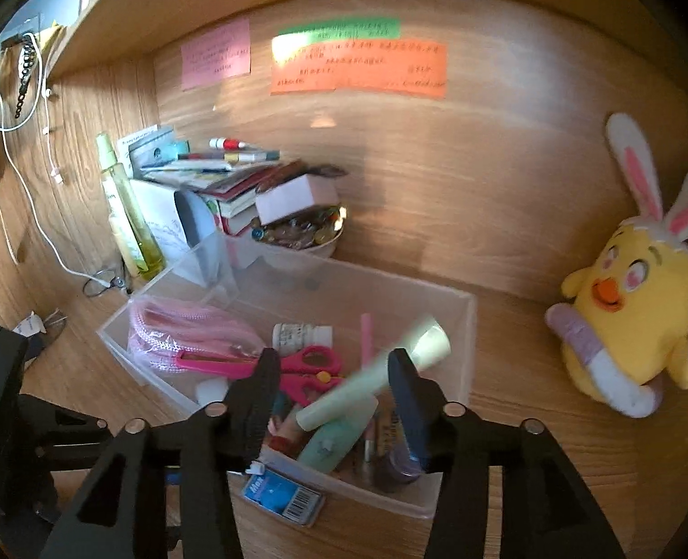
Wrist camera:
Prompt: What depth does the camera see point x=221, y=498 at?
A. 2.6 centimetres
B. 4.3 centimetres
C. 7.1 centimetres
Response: B. 4.3 centimetres

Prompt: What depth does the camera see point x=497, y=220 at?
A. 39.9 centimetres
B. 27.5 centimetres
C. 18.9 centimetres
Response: B. 27.5 centimetres

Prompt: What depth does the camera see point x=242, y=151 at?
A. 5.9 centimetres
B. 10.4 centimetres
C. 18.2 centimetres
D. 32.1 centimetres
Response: D. 32.1 centimetres

